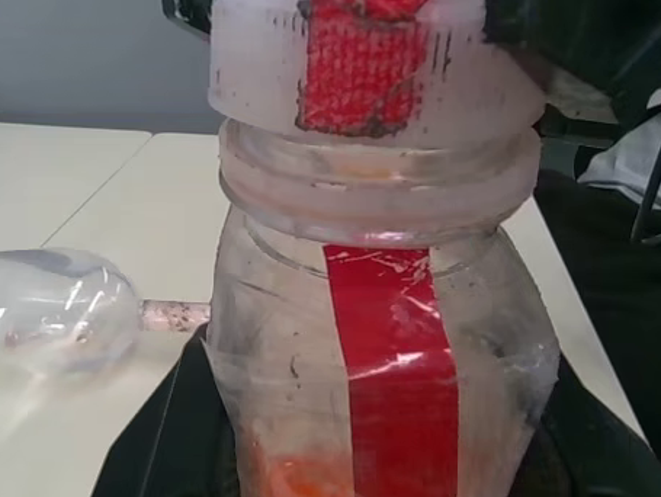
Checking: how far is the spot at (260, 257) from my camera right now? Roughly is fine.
~6 centimetres
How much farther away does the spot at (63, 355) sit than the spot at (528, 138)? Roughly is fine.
~21 centimetres
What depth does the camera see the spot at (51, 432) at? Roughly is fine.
~26 centimetres
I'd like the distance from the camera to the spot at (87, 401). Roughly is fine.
~28 centimetres
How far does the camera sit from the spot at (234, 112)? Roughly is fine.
~6 centimetres
